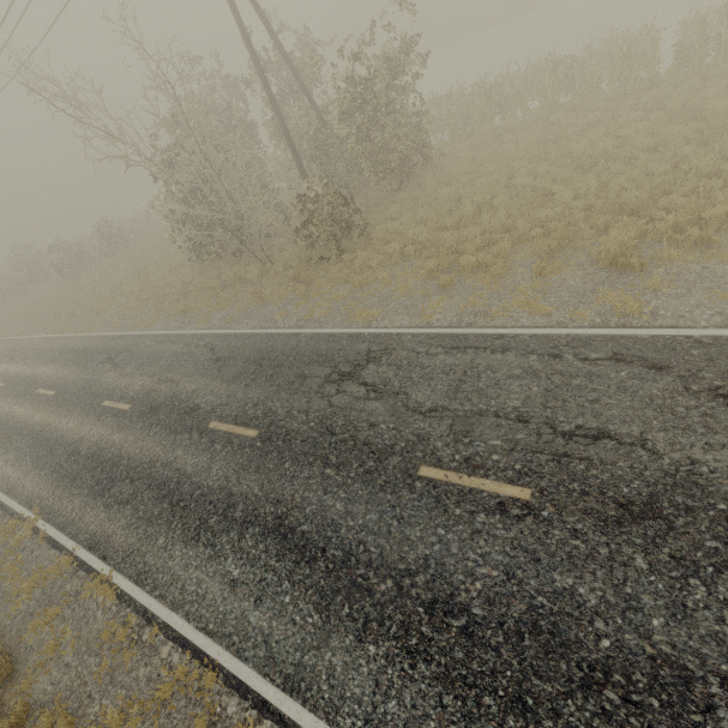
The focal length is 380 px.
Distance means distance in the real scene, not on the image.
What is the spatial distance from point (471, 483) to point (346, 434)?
272 cm

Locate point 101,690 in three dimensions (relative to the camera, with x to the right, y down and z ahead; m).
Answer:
(-4.40, 5.46, 6.34)

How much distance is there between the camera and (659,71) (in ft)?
52.1

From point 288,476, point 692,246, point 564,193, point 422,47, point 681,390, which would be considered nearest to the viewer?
point 681,390

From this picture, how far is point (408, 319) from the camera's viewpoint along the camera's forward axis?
33.2ft

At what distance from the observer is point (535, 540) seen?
17.2 ft

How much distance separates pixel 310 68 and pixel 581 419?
18.1 meters

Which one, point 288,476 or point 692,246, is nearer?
point 288,476

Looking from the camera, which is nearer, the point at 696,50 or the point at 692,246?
the point at 692,246

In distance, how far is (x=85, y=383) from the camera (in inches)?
575

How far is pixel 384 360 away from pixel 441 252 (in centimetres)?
393

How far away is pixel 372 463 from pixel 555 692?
387cm

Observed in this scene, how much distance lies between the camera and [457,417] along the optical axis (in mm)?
7098

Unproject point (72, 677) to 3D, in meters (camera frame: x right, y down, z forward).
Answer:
(-5.16, 5.54, 6.70)

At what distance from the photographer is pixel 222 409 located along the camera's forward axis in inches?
395

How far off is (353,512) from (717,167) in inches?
468

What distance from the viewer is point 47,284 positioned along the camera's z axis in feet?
102

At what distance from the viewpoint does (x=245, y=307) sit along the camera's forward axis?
569 inches

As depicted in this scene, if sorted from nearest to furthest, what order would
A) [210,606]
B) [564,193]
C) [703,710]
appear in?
[703,710], [210,606], [564,193]

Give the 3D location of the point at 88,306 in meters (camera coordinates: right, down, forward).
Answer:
(-17.01, -3.55, 23.28)

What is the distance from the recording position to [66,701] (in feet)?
21.1

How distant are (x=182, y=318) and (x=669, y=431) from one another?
16.3 m

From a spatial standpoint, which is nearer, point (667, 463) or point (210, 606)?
point (667, 463)
